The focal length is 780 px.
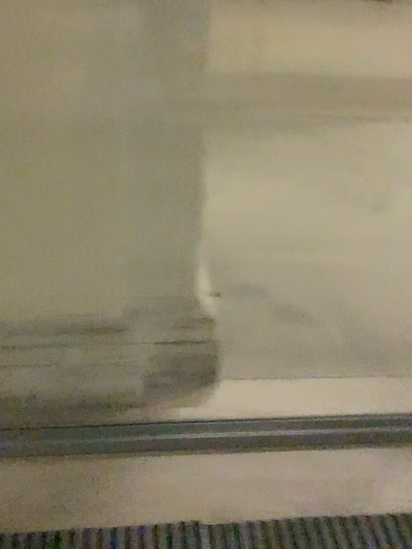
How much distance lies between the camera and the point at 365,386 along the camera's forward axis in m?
2.44

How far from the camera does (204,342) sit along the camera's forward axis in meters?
2.39

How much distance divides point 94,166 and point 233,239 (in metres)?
1.31

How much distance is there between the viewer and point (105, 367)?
2276 mm

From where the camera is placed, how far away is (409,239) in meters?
3.31

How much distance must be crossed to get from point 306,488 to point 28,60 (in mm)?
1275

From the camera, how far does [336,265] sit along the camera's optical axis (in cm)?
310

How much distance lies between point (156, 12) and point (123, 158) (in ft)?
1.28

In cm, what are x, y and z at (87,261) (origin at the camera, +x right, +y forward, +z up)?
(-33, 216, 4)

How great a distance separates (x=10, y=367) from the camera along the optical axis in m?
2.23

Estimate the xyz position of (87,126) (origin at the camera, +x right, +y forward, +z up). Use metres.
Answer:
(-0.30, 1.96, 0.38)

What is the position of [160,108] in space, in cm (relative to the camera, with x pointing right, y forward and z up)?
(-12, 203, 44)

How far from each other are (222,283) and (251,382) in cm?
63

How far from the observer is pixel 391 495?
2.02 metres

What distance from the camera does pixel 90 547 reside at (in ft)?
6.03

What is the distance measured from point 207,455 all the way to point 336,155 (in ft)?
8.19

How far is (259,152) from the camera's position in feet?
13.8
